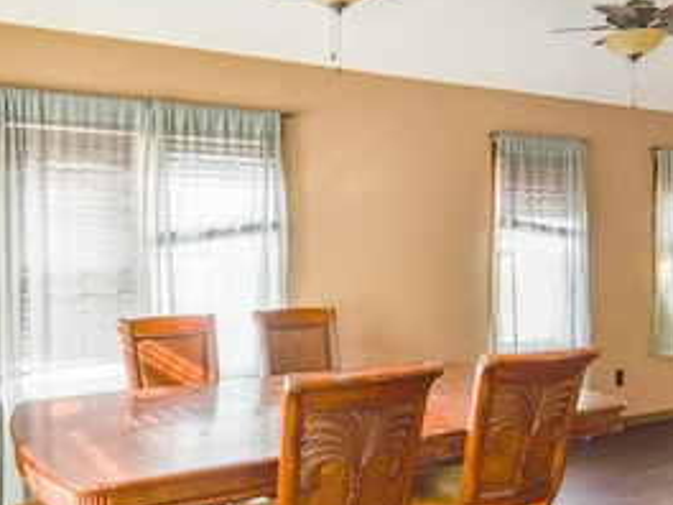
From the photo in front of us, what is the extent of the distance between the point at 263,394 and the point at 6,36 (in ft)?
6.98

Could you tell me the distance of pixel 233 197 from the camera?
12.4ft

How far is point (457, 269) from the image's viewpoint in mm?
4825

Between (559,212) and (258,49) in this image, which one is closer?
(258,49)

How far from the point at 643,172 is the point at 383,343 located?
9.22ft

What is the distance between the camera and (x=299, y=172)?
4117 millimetres

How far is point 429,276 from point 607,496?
161 cm

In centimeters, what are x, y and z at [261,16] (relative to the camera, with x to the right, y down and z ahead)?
(-43, -128, 364)

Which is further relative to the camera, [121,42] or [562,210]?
[562,210]

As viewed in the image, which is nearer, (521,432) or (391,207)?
(521,432)

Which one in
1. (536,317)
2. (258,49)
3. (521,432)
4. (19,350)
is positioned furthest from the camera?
(536,317)

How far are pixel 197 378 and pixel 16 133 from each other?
146 cm

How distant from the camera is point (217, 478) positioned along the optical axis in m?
1.83

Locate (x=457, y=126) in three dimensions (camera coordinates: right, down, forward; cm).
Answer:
(79, -87, 483)

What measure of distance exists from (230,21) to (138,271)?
4.70 ft

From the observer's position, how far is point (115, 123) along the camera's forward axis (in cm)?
336

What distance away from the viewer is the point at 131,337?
9.50 ft

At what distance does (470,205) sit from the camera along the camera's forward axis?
4887mm

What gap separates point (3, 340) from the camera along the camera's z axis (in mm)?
3008

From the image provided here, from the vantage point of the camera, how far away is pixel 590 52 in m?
4.85

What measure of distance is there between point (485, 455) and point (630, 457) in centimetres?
300

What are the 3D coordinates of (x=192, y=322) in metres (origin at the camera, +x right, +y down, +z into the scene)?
(-0.70, 0.33, 3.11)

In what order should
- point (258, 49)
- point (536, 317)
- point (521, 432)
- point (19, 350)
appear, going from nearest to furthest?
1. point (521, 432)
2. point (19, 350)
3. point (258, 49)
4. point (536, 317)
